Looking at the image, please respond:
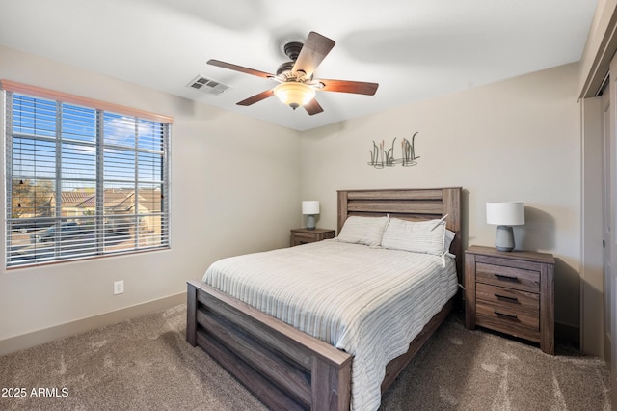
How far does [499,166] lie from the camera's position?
2678 mm

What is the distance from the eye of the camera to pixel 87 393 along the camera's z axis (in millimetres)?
1646

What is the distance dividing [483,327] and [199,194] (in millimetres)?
3377

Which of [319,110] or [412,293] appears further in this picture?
[319,110]

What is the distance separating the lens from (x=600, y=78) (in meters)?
1.87

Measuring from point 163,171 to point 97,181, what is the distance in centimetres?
63

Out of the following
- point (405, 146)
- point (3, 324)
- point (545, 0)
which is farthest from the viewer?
point (405, 146)

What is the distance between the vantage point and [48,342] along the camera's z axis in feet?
7.25

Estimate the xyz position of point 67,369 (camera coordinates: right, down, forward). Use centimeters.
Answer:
(-173, 119, 187)

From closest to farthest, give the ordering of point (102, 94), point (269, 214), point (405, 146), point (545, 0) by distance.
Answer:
point (545, 0) → point (102, 94) → point (405, 146) → point (269, 214)

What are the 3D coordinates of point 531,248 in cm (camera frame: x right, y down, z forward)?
(215, 41, 249)

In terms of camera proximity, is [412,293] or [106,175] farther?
[106,175]

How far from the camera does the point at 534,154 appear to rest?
2.49 m

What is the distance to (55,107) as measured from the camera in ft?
7.65

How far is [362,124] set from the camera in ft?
12.3

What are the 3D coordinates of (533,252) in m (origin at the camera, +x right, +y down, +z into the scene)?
(2.12, 0.44, 2.44)

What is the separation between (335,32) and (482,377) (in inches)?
105

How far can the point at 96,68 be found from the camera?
2422 millimetres

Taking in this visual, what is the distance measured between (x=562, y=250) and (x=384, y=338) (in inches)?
83.9

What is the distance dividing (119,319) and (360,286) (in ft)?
8.22

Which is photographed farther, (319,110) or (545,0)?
(319,110)

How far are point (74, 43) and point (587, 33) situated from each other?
3912 millimetres

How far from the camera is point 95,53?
7.20ft
